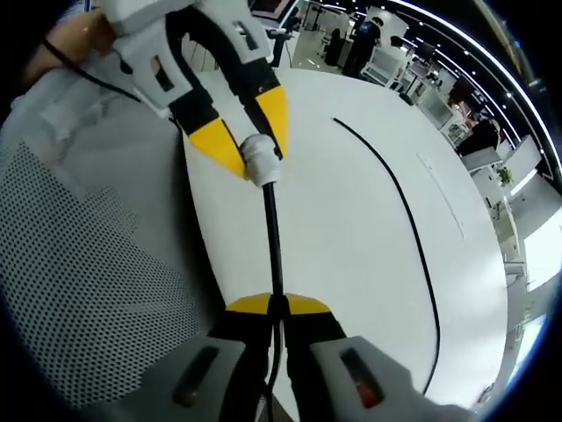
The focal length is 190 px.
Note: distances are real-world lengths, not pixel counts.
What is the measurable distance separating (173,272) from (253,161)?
0.156 meters

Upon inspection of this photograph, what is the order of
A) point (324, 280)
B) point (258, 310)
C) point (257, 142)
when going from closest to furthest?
point (258, 310) < point (257, 142) < point (324, 280)

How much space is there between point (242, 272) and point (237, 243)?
1.35 inches

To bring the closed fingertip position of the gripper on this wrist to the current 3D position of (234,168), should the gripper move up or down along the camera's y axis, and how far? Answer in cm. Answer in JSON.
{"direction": "up", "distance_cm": 9.0}

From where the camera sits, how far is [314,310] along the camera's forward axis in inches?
3.42

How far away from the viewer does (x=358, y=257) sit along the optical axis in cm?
23.1

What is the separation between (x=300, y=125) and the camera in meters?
0.335

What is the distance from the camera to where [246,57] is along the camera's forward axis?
82 mm

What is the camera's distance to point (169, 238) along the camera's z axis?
19.0 centimetres

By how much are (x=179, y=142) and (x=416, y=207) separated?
0.464 metres

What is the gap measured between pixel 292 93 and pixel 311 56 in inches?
160.86

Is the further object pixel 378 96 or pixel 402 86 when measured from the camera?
pixel 402 86

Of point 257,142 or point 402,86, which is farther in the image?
point 402,86

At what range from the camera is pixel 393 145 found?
1.301 ft

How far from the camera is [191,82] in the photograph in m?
0.075

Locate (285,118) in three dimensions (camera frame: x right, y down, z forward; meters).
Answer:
(0.003, -0.062, 0.109)

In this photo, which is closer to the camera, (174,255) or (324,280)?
(174,255)

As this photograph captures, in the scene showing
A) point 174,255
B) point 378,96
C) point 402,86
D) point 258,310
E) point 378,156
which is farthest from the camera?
point 402,86

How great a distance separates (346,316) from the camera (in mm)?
192

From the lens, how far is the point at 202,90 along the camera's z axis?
81mm

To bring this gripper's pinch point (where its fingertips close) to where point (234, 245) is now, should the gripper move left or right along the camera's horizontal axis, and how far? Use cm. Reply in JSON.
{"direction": "left", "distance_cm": 5.8}

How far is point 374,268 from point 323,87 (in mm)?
522

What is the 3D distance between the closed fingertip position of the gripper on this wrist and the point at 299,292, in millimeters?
77

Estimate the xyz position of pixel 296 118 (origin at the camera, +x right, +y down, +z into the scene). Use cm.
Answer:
(3.1, -19.5, 34.3)

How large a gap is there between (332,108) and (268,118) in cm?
38.8

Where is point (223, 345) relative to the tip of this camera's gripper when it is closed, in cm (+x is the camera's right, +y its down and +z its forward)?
(-2.3, -1.7, -7.7)

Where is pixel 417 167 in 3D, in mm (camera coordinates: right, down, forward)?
(362, -123, 385)
